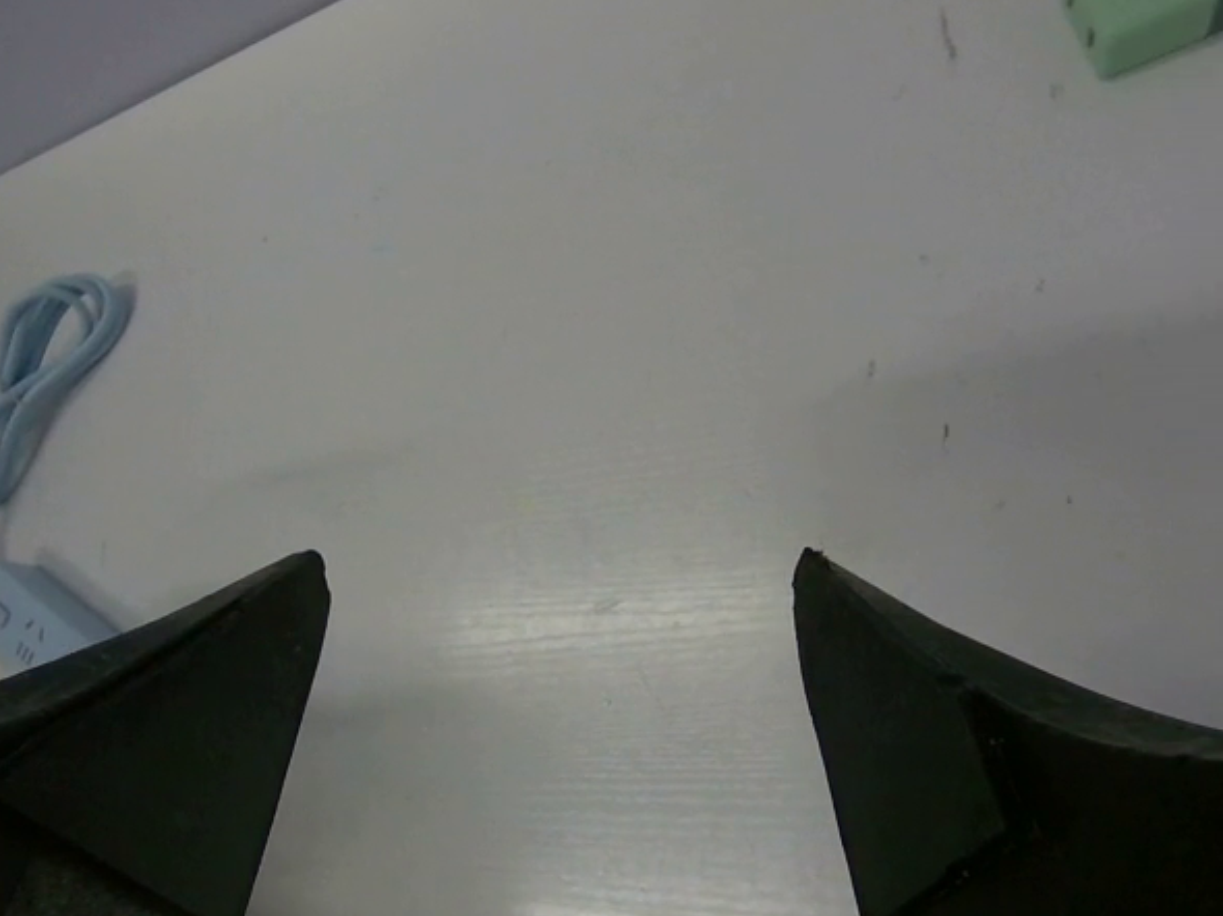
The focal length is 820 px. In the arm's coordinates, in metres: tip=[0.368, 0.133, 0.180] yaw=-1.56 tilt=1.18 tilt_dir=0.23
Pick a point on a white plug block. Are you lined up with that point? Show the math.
White plug block: pixel (21, 614)
Spot straight below the gripper: (791, 628)
Offset right in the picture ~ -0.424 m
Offset up in the picture ~ 0.015 m
Picture right, in the arm's axes = (cos(yaw), sin(yaw)) = (cos(-1.56), sin(-1.56)) = (0.011, -1.000)
Picture up, in the arm's axes = (-sin(yaw), cos(yaw)) = (1.000, 0.011)
Move = offset right * picture right + offset up * picture up = -0.424 * (0.011, -1.000) + 0.015 * (1.000, 0.011) = (0.010, 0.424) m
Target = tip + move = (0.368, 0.133) + (0.010, 0.424) = (0.378, 0.557) m
Distance to move = sqrt(0.010**2 + 0.424**2) = 0.424 m
Lined up (within 0.02 m)? 0.424 >= 0.02, so no
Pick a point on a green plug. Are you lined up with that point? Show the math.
Green plug: pixel (1132, 23)
Spot straight below the gripper: (791, 628)
Offset right in the picture ~ 0.129 m
Offset up in the picture ~ 0.190 m
Picture right, in the arm's axes = (cos(yaw), sin(yaw)) = (cos(-1.56), sin(-1.56)) = (0.011, -1.000)
Picture up, in the arm's axes = (-sin(yaw), cos(yaw)) = (1.000, 0.011)
Move = offset right * picture right + offset up * picture up = 0.129 * (0.011, -1.000) + 0.190 * (1.000, 0.011) = (0.191, -0.127) m
Target = tip + move = (0.368, 0.133) + (0.191, -0.127) = (0.559, 0.006) m
Distance to move = sqrt(0.191**2 + (-0.127)**2) = 0.229 m
Lined up (within 0.02 m)? 0.229 >= 0.02, so no
